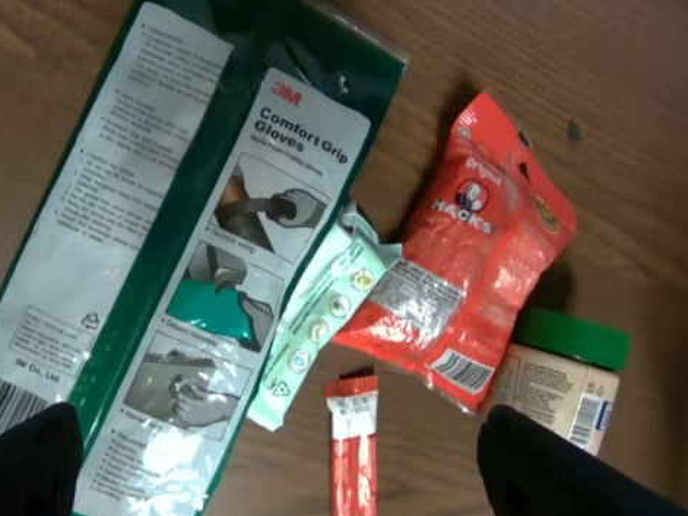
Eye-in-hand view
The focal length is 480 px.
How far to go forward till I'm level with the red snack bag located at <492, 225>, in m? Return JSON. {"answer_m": 0.174}
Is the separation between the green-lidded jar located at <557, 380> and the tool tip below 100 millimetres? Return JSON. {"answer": false}
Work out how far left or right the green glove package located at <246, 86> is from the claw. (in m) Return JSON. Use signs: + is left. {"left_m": 0.014}
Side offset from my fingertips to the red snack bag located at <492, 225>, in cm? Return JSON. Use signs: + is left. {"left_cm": -12.0}
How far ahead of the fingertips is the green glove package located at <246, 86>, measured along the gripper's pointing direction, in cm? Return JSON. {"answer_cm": 17.7}
